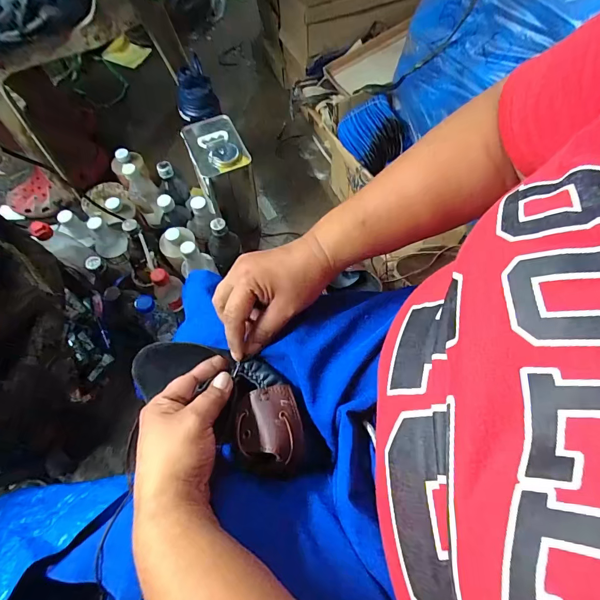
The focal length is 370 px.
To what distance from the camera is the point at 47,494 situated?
0.458 meters

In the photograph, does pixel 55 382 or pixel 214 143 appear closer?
pixel 55 382

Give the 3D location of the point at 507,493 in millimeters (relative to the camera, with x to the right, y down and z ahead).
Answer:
(80, 75, 141)

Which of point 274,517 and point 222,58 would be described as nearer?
point 274,517

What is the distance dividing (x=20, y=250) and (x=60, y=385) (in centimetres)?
26.9

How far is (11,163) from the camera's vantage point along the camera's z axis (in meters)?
1.007

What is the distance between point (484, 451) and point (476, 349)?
0.045m

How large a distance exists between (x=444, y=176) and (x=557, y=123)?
3.12 inches

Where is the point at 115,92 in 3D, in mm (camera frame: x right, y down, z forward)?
(-600, -676, 1191)

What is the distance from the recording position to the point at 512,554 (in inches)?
5.10

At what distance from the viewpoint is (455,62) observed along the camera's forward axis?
600 millimetres

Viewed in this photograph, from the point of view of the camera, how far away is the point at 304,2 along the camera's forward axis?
81.2 cm

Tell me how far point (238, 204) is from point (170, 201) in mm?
202

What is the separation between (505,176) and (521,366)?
0.639 ft

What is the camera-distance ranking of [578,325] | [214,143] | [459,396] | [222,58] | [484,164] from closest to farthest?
[578,325] → [459,396] → [484,164] → [214,143] → [222,58]

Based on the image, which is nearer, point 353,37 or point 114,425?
point 114,425

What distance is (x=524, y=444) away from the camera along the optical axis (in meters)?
0.147

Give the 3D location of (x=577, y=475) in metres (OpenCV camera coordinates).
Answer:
(0.098, 0.062, 0.128)

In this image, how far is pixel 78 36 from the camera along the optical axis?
65.0cm

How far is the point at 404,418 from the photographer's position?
0.741ft

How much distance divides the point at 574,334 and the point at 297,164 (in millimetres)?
952

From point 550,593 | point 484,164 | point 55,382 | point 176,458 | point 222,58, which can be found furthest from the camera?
point 222,58

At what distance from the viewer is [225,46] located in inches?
46.64
